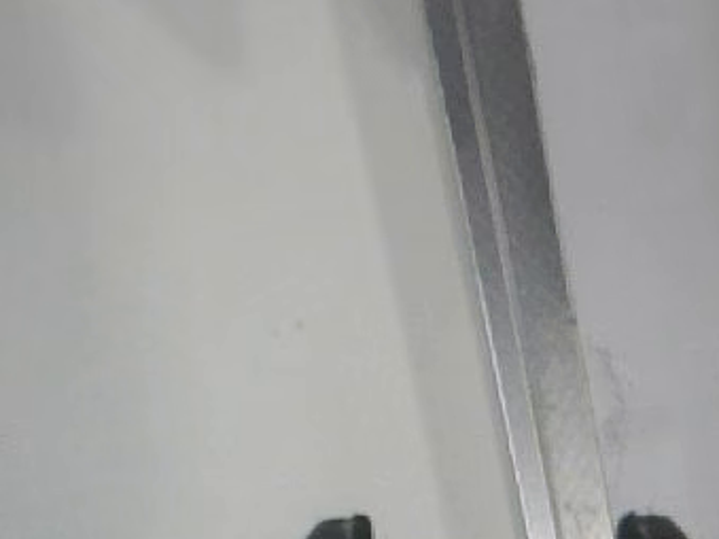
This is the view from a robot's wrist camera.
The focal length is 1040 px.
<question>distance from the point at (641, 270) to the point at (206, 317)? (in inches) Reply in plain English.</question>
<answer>Between the point at (641, 270) and the point at (206, 317), the distance is 3.6 inches.</answer>
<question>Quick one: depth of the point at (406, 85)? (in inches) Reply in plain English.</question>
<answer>The point at (406, 85) sits 8.3 inches from the camera.</answer>
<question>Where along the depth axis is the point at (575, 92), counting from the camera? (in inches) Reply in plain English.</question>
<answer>Along the camera's viewing axis, the point at (575, 92) is 8.2 inches out.</answer>
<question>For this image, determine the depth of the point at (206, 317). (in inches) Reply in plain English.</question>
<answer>The point at (206, 317) is at a depth of 8.9 inches.</answer>
